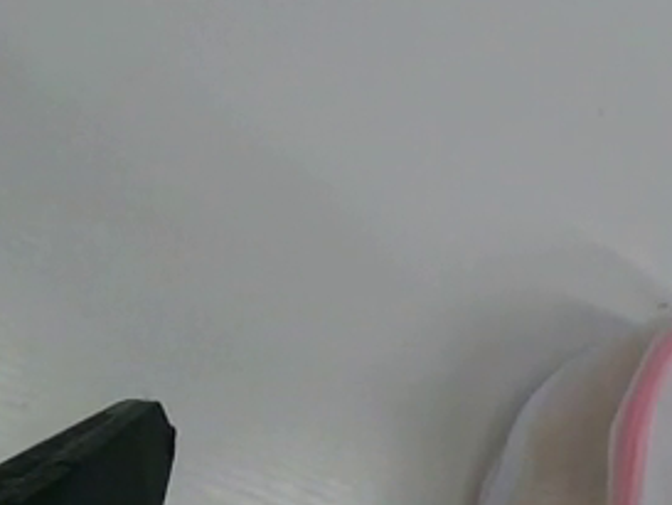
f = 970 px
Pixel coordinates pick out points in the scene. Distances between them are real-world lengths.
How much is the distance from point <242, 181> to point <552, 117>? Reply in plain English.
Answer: Estimated: 0.160m.
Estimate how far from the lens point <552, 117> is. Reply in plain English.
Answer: I'd say 0.455m.
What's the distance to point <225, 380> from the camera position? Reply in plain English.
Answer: About 0.365m from the camera.
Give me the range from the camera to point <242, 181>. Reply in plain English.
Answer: I'd say 0.385m.
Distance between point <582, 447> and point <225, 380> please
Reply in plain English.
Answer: Roughly 0.138m.
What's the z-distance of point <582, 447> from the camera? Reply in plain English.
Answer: Around 0.358m.
